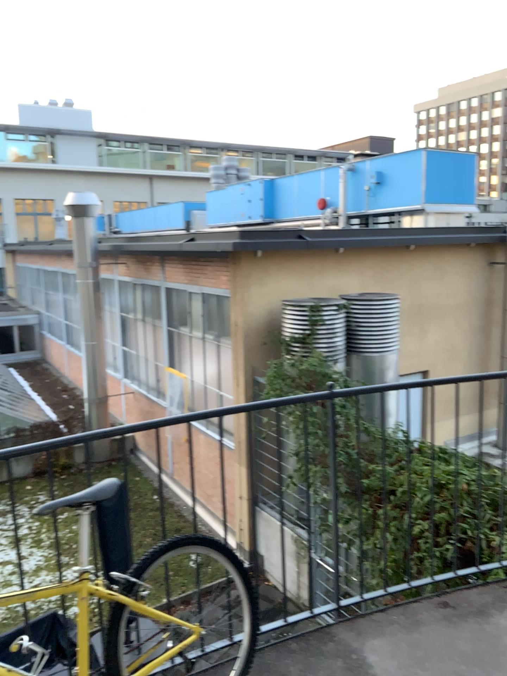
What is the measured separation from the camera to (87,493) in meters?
1.90

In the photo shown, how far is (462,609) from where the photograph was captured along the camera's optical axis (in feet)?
8.23

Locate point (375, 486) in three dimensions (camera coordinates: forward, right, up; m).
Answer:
(2.52, 0.55, -0.69)

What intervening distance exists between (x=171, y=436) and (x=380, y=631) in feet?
4.06

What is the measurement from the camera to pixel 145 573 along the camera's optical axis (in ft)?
6.70

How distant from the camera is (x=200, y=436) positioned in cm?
214

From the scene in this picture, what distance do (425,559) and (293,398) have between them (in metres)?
1.09

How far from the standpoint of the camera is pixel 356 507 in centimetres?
250

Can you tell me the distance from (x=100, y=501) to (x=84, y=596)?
0.29m

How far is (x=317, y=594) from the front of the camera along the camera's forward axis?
246 cm

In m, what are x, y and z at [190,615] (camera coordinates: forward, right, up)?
(2.08, -0.23, -1.05)

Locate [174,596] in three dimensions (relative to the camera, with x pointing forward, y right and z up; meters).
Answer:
(2.10, -0.29, -0.99)

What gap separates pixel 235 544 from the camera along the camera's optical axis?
225 cm

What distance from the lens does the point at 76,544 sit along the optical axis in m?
1.85

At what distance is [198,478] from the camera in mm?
2184

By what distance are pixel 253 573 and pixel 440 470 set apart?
3.27 feet
